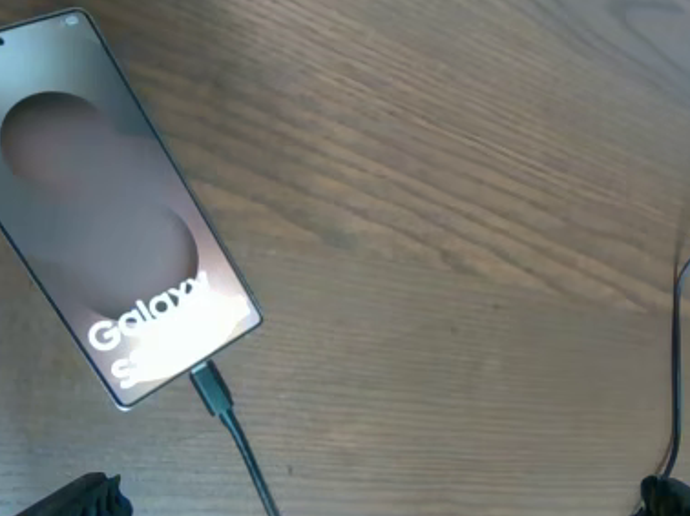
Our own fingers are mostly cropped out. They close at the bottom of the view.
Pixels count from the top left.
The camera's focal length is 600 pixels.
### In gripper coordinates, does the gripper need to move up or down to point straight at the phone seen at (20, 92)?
Up.

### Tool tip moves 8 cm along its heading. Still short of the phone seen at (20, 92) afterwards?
Yes.

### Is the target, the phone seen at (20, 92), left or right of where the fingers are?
Left.

